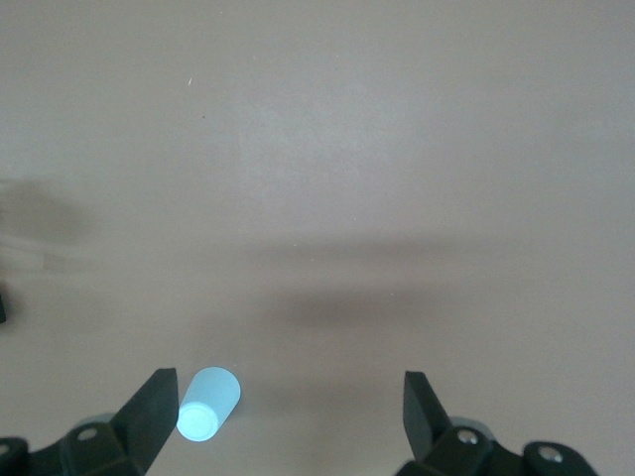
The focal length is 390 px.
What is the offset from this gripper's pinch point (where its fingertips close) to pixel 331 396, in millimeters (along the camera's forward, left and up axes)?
(409, -29, -175)

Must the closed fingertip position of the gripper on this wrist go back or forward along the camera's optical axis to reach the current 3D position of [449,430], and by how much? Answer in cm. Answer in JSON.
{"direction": "back", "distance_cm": 5.8}

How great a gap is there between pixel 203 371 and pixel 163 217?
0.235 m

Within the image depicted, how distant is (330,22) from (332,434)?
586 millimetres

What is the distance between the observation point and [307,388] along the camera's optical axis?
0.572 metres

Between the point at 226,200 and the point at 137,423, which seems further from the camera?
the point at 226,200

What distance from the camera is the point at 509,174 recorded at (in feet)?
1.689

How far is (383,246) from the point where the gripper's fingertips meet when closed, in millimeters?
388

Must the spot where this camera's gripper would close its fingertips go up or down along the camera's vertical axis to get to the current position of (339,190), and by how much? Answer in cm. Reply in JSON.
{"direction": "up", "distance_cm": 12.6}

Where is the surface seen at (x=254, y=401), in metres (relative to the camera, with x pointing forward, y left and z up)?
(0.578, 0.099, -0.244)

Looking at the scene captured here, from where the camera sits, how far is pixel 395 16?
1.604 feet

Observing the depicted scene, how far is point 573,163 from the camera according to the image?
510 millimetres

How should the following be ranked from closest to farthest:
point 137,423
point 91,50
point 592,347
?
1. point 137,423
2. point 91,50
3. point 592,347

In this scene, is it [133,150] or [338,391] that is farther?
[338,391]

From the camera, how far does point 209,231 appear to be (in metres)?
0.540

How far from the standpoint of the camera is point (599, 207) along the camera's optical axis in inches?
20.38

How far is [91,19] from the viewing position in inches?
19.72

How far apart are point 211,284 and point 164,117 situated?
23.9cm

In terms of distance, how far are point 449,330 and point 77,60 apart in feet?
2.078

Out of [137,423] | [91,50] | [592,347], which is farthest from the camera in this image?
[592,347]

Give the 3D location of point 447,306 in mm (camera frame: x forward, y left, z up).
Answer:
(545, -182, -96)

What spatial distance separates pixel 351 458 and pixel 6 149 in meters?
0.675

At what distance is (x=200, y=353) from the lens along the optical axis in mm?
569

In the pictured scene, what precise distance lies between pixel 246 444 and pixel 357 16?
634mm

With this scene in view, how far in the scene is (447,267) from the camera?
1.762 ft

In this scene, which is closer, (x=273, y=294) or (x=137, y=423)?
(x=137, y=423)

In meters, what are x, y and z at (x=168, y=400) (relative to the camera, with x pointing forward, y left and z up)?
(0.141, 0.056, -0.060)
